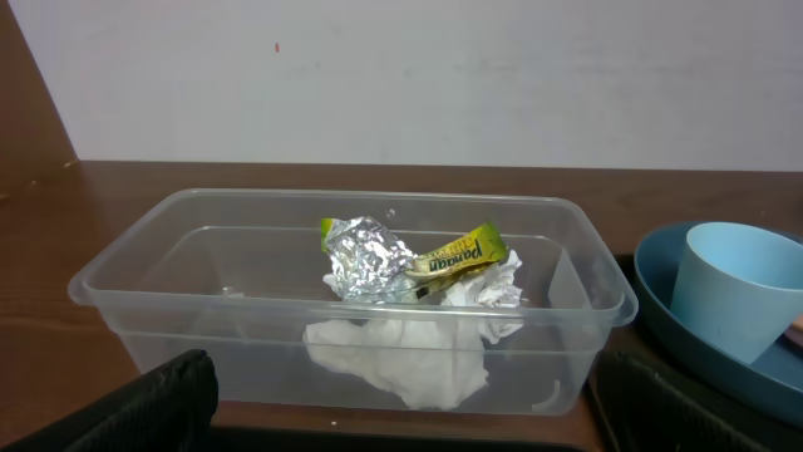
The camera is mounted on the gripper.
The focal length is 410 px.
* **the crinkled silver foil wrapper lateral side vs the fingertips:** left
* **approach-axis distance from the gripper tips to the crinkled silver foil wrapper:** 20 cm
